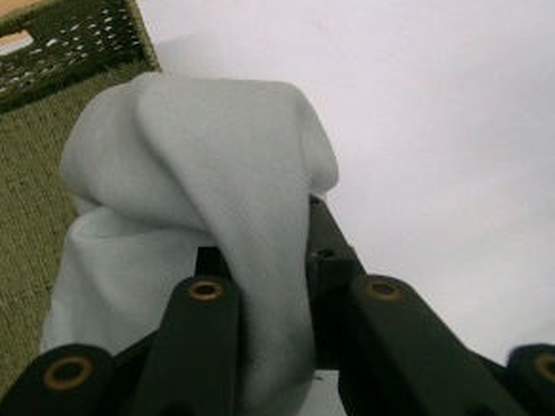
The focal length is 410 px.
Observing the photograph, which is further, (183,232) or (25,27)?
(25,27)

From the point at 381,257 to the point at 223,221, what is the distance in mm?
363

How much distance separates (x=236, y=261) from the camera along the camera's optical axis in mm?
81

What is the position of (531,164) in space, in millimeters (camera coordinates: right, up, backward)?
(261, 46, -460)

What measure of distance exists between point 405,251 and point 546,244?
149 mm

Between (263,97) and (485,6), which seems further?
(485,6)

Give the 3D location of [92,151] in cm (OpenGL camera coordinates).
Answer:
(-5.0, 1.6, -10.7)

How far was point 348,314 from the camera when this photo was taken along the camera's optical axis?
0.249 ft

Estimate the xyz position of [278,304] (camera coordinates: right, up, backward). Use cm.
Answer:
(0.0, -1.9, -8.1)

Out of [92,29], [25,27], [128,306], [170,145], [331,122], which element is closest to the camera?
[170,145]

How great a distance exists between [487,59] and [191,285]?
486 millimetres

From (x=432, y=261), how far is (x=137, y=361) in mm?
406

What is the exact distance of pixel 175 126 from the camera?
0.279ft

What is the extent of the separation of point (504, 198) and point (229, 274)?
439mm

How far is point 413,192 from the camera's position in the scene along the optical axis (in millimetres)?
436

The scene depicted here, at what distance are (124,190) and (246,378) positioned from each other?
5.1 cm

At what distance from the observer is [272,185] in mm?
85

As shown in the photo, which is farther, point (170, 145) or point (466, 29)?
point (466, 29)

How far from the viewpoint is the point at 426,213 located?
1.430ft

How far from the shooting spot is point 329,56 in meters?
0.433

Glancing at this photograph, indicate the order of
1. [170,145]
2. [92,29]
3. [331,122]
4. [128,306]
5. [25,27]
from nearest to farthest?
[170,145]
[128,306]
[25,27]
[92,29]
[331,122]

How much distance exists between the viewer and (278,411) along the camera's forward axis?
85 millimetres

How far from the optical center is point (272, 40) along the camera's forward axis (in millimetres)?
424
